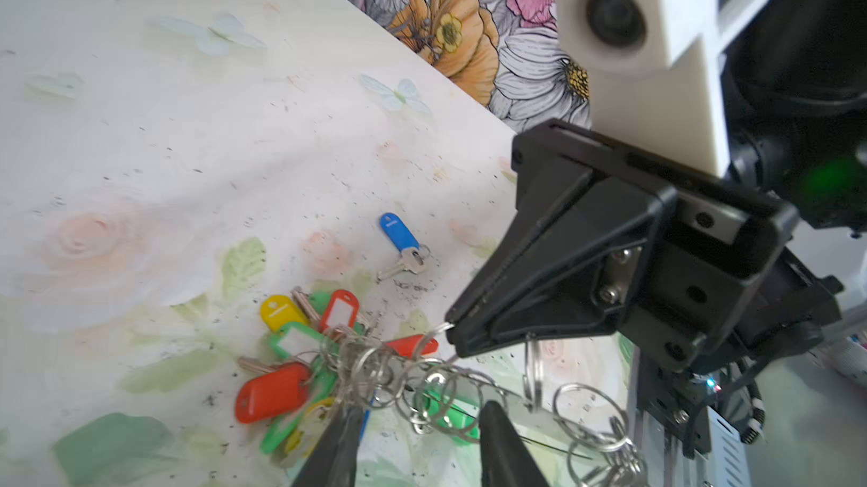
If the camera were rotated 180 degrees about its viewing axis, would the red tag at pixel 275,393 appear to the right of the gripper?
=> yes
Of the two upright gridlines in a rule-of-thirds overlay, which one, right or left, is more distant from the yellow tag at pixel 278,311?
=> right
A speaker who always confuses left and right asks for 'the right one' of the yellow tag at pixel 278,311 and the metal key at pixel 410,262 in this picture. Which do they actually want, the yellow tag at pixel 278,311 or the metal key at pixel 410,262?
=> the yellow tag
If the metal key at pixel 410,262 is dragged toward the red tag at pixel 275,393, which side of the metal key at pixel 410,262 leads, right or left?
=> left
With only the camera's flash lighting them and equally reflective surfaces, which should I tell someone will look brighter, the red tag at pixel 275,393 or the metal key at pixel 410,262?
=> the red tag
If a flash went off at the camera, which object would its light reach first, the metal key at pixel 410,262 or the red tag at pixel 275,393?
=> the red tag
